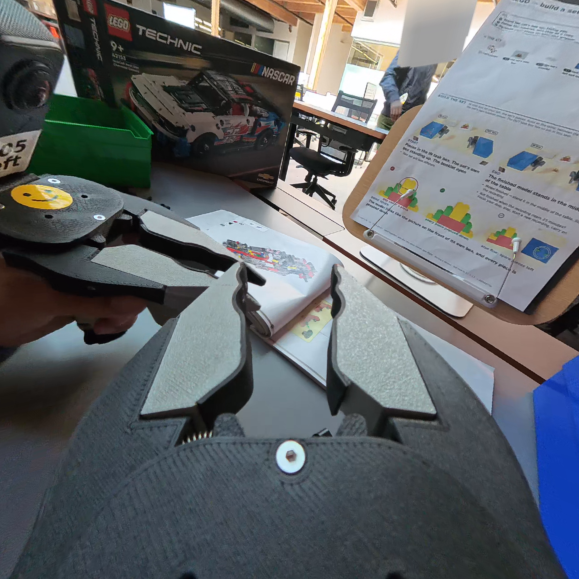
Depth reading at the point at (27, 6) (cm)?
338.1 cm.

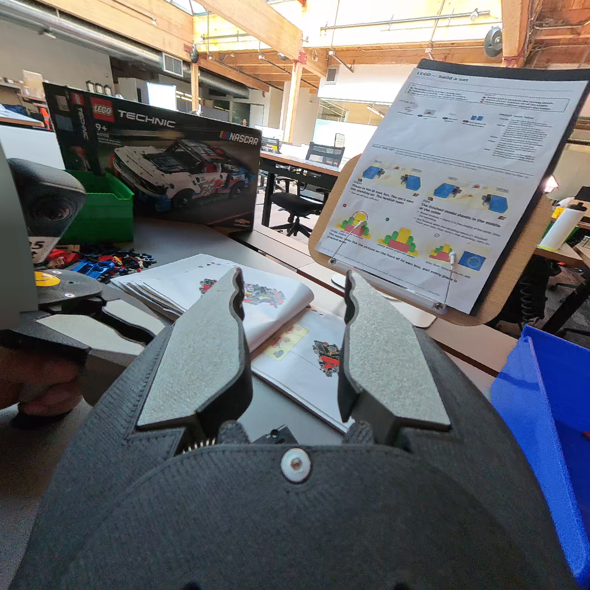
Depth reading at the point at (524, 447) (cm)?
21.4 cm.

